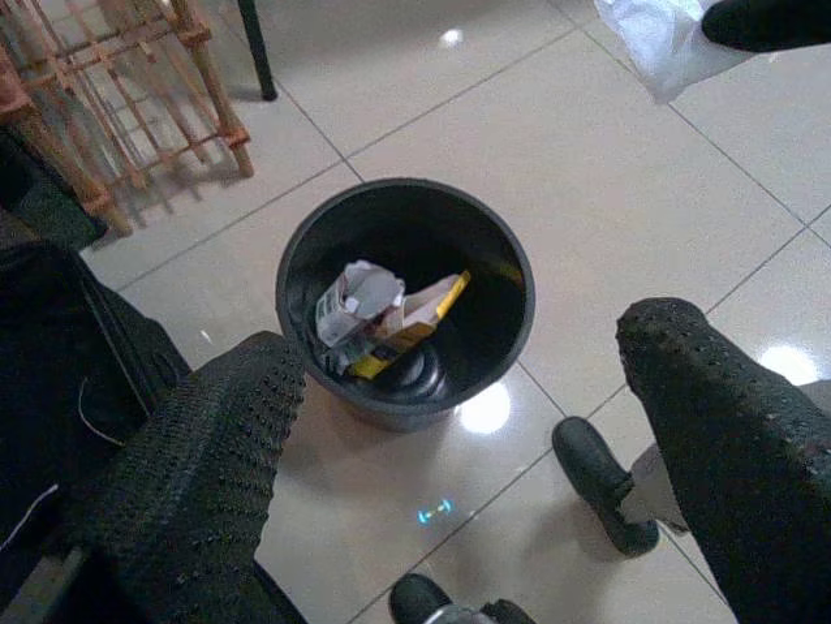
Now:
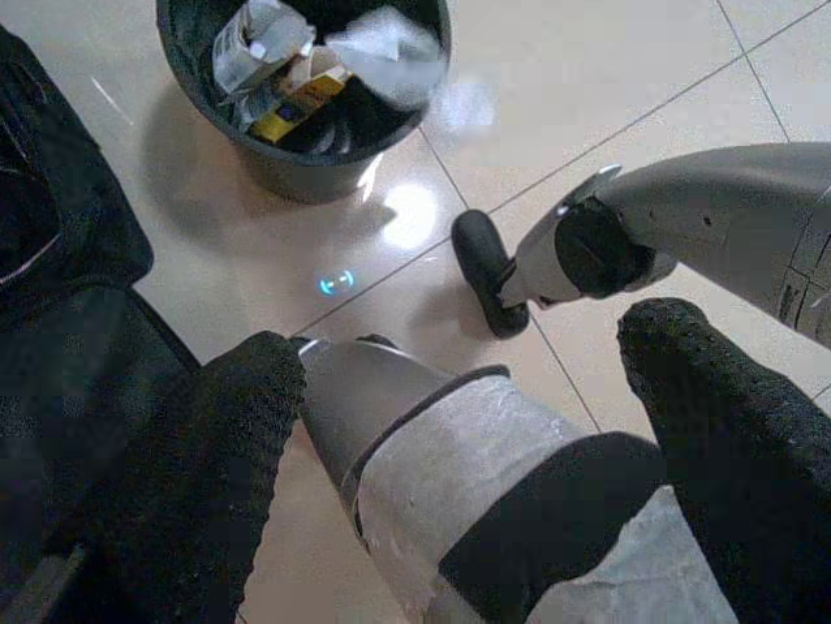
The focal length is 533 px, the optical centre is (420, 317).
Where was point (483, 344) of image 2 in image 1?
[612, 566]
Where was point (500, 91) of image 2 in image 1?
[575, 298]
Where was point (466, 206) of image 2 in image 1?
[563, 413]
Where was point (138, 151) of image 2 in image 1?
hidden
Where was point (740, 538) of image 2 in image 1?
on the gripper
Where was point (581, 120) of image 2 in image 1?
hidden
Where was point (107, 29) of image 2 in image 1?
[223, 301]
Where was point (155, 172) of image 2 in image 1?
hidden
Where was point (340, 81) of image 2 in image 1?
[432, 324]
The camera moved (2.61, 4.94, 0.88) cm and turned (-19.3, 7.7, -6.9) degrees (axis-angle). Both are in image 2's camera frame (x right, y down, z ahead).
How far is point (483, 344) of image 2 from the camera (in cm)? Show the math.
Same point in image 1: (612, 566)
Lens distortion: small
With the camera's turn undone = (612, 566) rotated by (19.3, -7.7, 6.9) degrees = (503, 380)
Parallax in y = 380 − 344 = 36 px
Pixels from centre = 380 − 317 = 63 px
Depth = (focal length × move down − pixels from centre × move ahead) / parallax = (533 × 4.94 − 63 × 0.88) / 36 = (2633.02 − 55.44) / 36 = 2577.58 / 36 = 71.6 cm
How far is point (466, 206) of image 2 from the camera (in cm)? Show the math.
Same point in image 1: (563, 413)
Lens distortion: small
With the camera's turn undone = (563, 413) rotated by (19.3, -7.7, 6.9) degrees = (486, 244)
Parallax in y = 244 − 206 = 38 px
Pixels from centre = 244 − 317 = -73 px
Depth = (focal length × move down − pixels from centre × move ahead) / parallax = (533 × 4.94 − (-73) × 0.88) / 38 = (2633.02 − (-64.24)) / 38 = 2697.26 / 38 = 71.0 cm
